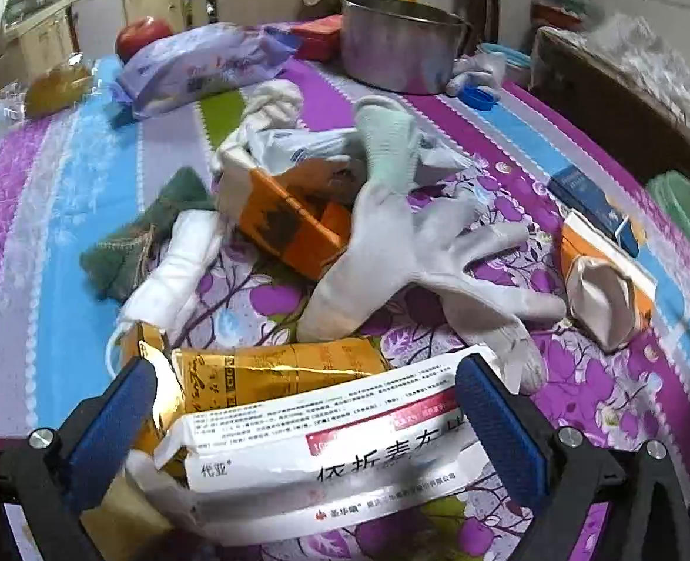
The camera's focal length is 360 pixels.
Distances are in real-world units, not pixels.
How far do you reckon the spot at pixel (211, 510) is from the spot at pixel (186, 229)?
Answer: around 13.6 cm
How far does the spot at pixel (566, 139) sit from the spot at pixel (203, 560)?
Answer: around 49.8 cm
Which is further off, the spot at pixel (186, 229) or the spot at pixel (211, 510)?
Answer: the spot at pixel (186, 229)
